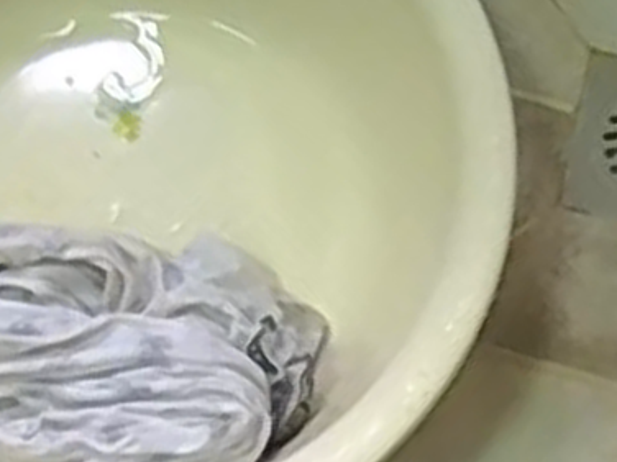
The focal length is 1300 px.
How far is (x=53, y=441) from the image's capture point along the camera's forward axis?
0.593m

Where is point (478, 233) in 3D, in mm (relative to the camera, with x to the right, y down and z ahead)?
(76, 1, 588)

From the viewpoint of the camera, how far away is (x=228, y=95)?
72.6 centimetres

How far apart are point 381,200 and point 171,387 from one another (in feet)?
0.523

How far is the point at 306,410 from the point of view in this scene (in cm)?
63.8

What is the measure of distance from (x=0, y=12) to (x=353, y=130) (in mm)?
215

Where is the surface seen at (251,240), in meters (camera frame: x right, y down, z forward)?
(-0.031, 0.005, 0.720)

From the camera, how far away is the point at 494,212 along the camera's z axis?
23.24 inches

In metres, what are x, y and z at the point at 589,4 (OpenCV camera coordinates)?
(0.169, -0.136, 0.776)

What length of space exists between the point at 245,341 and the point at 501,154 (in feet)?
0.494

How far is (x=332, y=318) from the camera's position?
27.42 inches

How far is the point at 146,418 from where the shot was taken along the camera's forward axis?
0.586 metres

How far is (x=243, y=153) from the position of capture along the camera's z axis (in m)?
0.724

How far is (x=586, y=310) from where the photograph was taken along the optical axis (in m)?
0.720

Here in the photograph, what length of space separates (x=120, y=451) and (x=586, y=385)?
0.863 feet

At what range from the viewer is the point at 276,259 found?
717 millimetres
